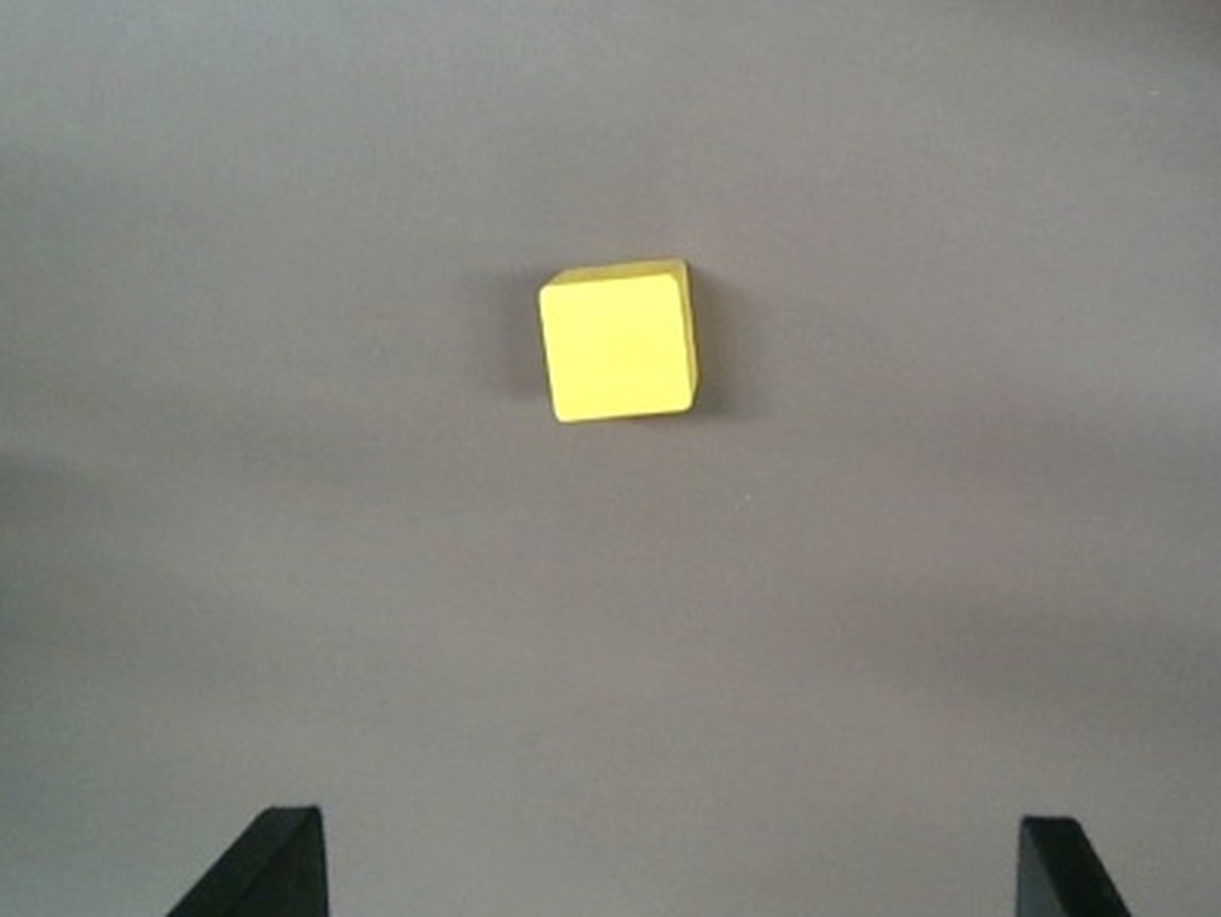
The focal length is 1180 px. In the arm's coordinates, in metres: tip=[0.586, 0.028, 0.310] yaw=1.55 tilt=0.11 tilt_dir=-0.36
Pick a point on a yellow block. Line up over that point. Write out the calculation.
Yellow block: pixel (621, 353)
Going straight down, the gripper lands at: (753, 398)
Error right in the image: about -0.046 m
Error up in the image: about 0.026 m
Image right, in the arm's axes = (cos(yaw), sin(yaw)) = (cos(1.55), sin(1.55)) = (0.021, 1.000)
Image up, in the arm's axes = (-sin(yaw), cos(yaw)) = (-1.000, 0.021)
Move = error right * image right + error up * image up = -0.046 * (0.021, 1.000) + 0.026 * (-1.000, 0.021) = (-0.027, -0.045) m
Target = tip + move = (0.586, 0.028) + (-0.027, -0.045) = (0.559, -0.017) m
Distance to move = sqrt((-0.027)^2 + (-0.045)^2) = 0.052 m
Lined up before moving (within 0.02 m)? 0.052 >= 0.02, so no
